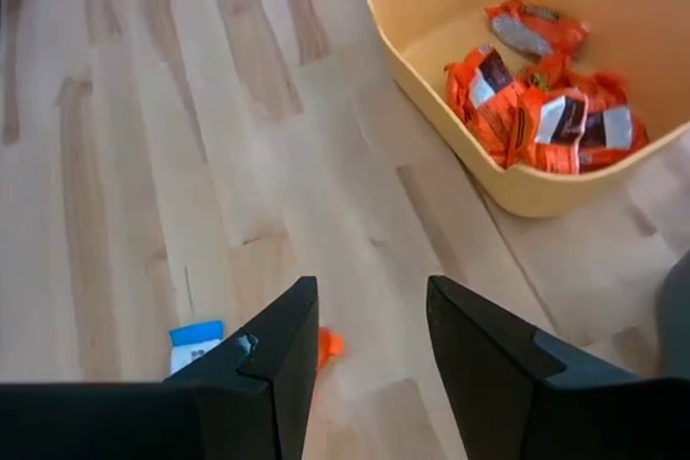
Query: Taking x to grow rightward, would the offset dx = x_object - x_centre for the orange bin seen at x=666, y=42 be negative or positive?
Options: negative | positive
Result: positive
Query: If the orange bin seen at x=666, y=42 were slid sideways to the farther side edge of the photo, which edge would it reach, left or right?
Options: right | left
Result: left
Query: If the image gets a direction arrow showing which way the orange candy packet seen at x=483, y=90 must move to reach the gripper, does it point right or left?
Options: right | left
Result: left
